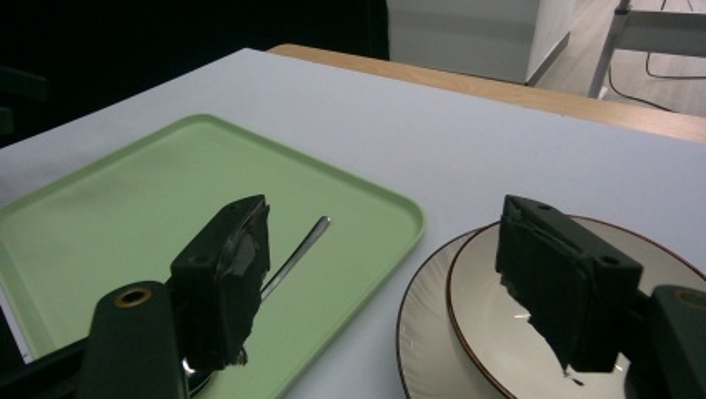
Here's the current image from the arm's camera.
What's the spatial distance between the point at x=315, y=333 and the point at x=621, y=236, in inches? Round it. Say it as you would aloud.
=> Eight inches
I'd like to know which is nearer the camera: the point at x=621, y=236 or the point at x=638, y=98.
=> The point at x=621, y=236
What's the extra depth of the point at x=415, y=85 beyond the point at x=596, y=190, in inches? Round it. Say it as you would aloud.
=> Eight inches
